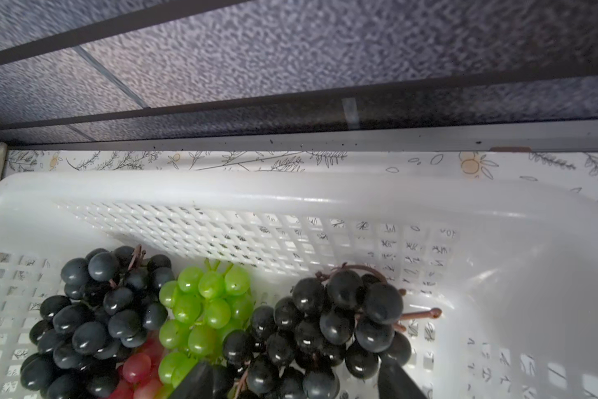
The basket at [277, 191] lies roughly 6.7 centimetres from the fingertips.
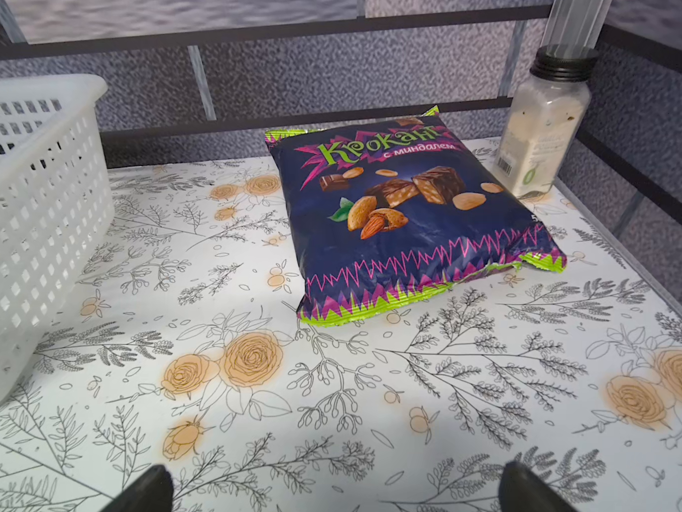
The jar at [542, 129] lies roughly 30.7 centimetres from the fingertips.
